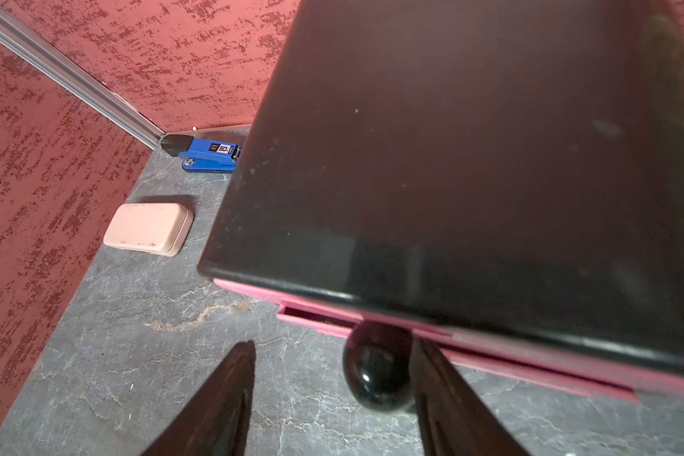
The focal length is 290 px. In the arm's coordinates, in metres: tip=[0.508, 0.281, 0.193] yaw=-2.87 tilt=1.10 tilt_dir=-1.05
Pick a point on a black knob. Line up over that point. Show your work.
Black knob: pixel (377, 345)
Where the gripper would land: (335, 359)
Offset right in the picture ≈ 0.017 m
Offset up in the picture ≈ 0.004 m
Picture right, in the arm's axes = (cos(yaw), sin(yaw)) = (cos(-2.87), sin(-2.87)) = (-0.963, -0.268)
Picture up, in the arm's axes = (-sin(yaw), cos(yaw)) = (0.268, -0.963)
Move = offset right * picture right + offset up * picture up = 0.017 * (-0.963, -0.268) + 0.004 * (0.268, -0.963) = (-0.015, -0.008) m
Goal = tip + move = (0.508, 0.281) + (-0.015, -0.008) = (0.493, 0.273) m
Distance to move = sqrt((-0.015)^2 + (-0.008)^2) = 0.017 m
Lined up before moving (within 0.02 m)? 0.017 < 0.02, so yes
